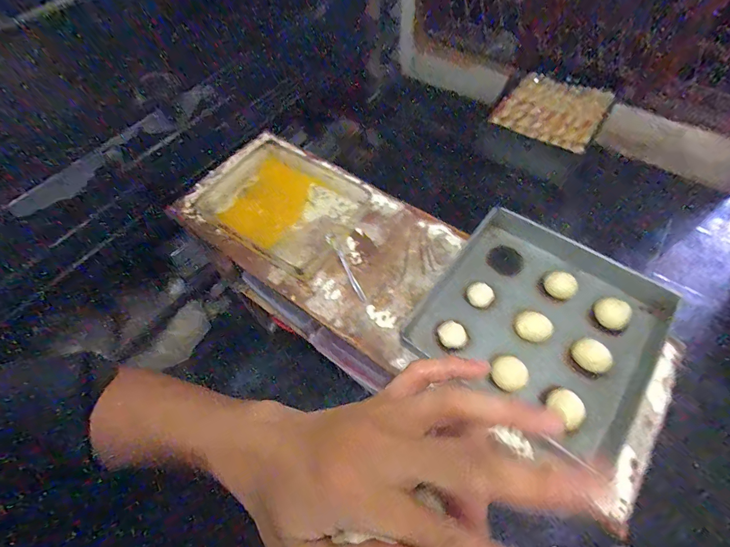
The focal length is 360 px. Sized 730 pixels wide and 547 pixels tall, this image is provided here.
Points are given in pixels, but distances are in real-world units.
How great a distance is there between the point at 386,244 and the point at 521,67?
56.99 inches

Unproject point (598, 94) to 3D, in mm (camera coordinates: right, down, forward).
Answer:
(1147, -879, 1764)

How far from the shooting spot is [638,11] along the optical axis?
5.191 ft

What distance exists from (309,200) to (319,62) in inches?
13.38

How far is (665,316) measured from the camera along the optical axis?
0.71 meters

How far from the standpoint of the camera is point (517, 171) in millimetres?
1723

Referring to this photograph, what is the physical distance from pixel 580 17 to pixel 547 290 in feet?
5.11

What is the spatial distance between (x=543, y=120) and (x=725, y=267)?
1.07 metres

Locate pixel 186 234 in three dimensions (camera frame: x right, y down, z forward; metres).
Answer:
(-0.422, -0.093, 0.847)

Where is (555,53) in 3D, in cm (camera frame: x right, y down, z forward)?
(90.2, -104.5, 170.0)

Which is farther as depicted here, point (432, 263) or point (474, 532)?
point (432, 263)

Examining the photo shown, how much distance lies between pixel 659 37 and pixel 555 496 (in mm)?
2019

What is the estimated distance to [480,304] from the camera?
0.78m

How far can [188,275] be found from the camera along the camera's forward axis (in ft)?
3.00

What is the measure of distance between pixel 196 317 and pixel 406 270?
615 mm

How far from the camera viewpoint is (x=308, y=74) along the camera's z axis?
2.982ft

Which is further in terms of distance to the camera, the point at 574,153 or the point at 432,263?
the point at 574,153

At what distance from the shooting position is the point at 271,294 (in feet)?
3.21

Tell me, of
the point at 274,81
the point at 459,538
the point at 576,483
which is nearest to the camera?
the point at 459,538

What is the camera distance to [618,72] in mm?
1732

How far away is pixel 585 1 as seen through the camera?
5.203ft

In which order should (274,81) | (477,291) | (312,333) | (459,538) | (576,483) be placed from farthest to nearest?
1. (312,333)
2. (274,81)
3. (477,291)
4. (576,483)
5. (459,538)
